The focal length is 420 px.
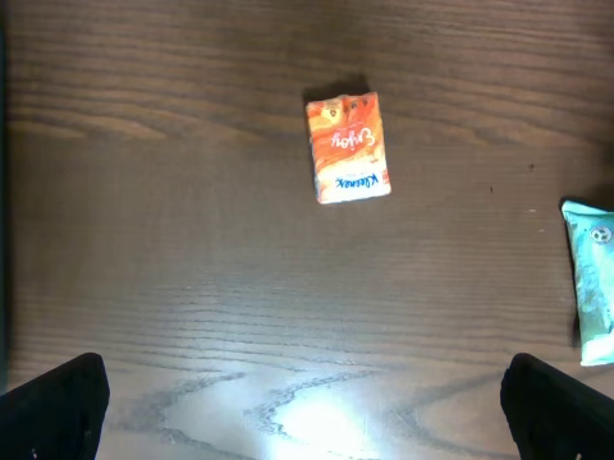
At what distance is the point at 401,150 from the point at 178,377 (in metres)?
0.249

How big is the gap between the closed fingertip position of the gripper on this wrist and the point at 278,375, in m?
0.246

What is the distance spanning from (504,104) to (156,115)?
27.4cm

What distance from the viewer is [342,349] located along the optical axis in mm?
329

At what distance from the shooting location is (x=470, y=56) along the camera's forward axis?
0.329 m

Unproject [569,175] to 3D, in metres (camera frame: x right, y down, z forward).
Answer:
(0.213, -0.044, 0.335)

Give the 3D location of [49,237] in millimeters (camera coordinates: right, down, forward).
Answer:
(-197, 5, 315)

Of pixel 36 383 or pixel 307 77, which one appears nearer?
pixel 36 383

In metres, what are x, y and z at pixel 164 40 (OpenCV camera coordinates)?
(-0.109, -0.145, 0.316)

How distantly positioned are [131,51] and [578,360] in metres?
0.434

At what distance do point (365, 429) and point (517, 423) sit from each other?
0.269m

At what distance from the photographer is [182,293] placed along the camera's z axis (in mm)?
321

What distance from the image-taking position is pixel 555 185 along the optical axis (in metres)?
0.335

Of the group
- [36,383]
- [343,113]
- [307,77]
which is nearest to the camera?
[36,383]

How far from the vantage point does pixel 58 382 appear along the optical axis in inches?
3.22

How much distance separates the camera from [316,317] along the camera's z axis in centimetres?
32.7

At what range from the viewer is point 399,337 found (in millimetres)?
331

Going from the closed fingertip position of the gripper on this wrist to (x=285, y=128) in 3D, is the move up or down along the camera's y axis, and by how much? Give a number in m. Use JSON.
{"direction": "up", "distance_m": 0.113}

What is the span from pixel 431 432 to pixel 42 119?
39.1cm

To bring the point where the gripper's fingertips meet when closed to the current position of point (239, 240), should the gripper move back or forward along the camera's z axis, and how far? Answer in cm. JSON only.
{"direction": "forward", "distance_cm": 22.7}

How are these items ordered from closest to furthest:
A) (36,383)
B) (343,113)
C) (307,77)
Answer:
1. (36,383)
2. (343,113)
3. (307,77)

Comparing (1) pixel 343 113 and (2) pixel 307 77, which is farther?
(2) pixel 307 77

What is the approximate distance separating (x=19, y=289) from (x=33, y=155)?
4.07 inches

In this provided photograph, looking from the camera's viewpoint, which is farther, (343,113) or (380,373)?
(380,373)

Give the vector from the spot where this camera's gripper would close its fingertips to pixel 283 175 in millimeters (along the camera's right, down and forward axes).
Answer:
(-17, -76, 228)

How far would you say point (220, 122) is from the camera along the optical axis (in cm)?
31.9

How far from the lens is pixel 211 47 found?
0.318 meters
